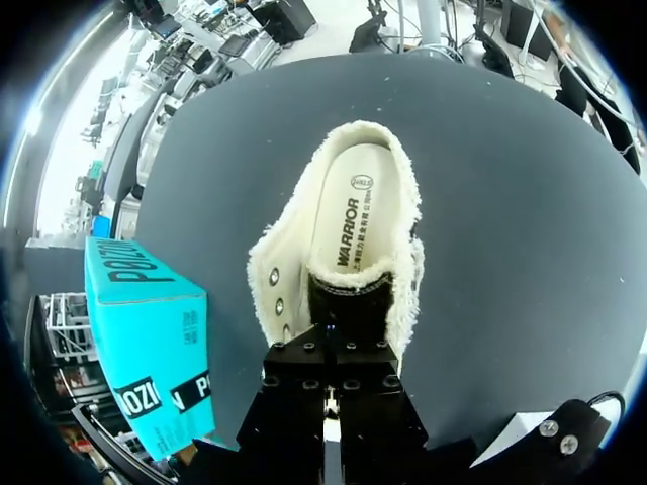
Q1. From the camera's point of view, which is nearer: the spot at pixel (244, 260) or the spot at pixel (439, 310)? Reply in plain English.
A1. Between the spot at pixel (244, 260) and the spot at pixel (439, 310), the lens is nearest to the spot at pixel (439, 310).

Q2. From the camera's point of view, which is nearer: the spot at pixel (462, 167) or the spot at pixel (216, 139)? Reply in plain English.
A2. Between the spot at pixel (462, 167) and the spot at pixel (216, 139), the lens is nearest to the spot at pixel (462, 167).

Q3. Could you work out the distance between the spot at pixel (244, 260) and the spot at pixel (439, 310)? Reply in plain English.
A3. The 3D distance between the spot at pixel (244, 260) and the spot at pixel (439, 310) comes to 20.1 centimetres.

